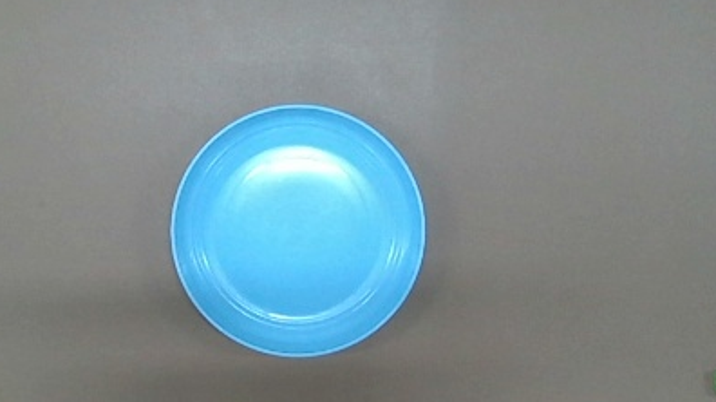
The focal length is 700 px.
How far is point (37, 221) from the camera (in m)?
0.57
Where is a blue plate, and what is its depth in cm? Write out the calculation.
Location: (297, 216)
Opposite edges: (172, 230), (423, 230)
Span in pixels = 423 − 172 = 251 px
Physical span ≈ 19.8 cm
Distance = focal length × physical span ÷ span in pixels = 700 × 19.8 ÷ 251 = 55.2 cm
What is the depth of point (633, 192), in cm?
56.6
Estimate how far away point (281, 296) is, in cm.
57.0
